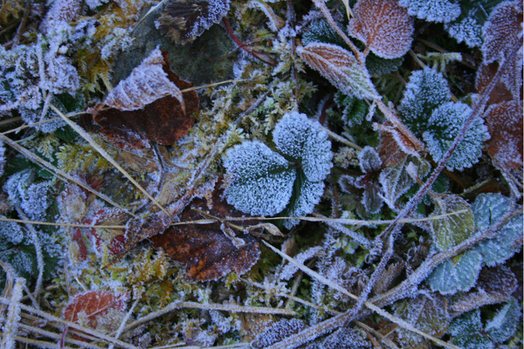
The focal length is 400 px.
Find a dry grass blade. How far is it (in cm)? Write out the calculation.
Pixel: (107, 157)
Opposite edges: (50, 105), (169, 215)
Span in the image = √((169 − 50)² + (215 − 105)²) = 162 px
Real span ≈ 6.0 cm
Distance from the camera = focal length × real span ÷ span in the image = 400 × 6.0 ÷ 162 = 14.8 cm
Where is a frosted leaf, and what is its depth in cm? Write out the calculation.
Pixel: (339, 69)
Opposite edges: (299, 46), (377, 96)
Span in the image = √((377 − 299)² + (96 − 46)²) = 93 px
Real span ≈ 3.3 cm
Distance from the camera = focal length × real span ÷ span in the image = 400 × 3.3 ÷ 93 = 14.2 cm
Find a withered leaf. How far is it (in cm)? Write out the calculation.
Pixel: (209, 242)
Opposite edges: (152, 236), (258, 258)
Span in the image = √((258 − 152)² + (258 − 236)²) = 108 px
Real span ≈ 4.0 cm
Distance from the camera = focal length × real span ÷ span in the image = 400 × 4.0 ÷ 108 = 14.8 cm
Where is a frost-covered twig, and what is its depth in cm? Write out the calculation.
Pixel: (208, 307)
Opposite edges: (124, 328), (295, 312)
Span in the image = √((295 − 124)² + (328 − 312)²) = 172 px
Real span ≈ 6.3 cm
Distance from the camera = focal length × real span ÷ span in the image = 400 × 6.3 ÷ 172 = 14.7 cm
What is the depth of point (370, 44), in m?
0.144
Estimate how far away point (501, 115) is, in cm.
14.2
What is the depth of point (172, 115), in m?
0.148
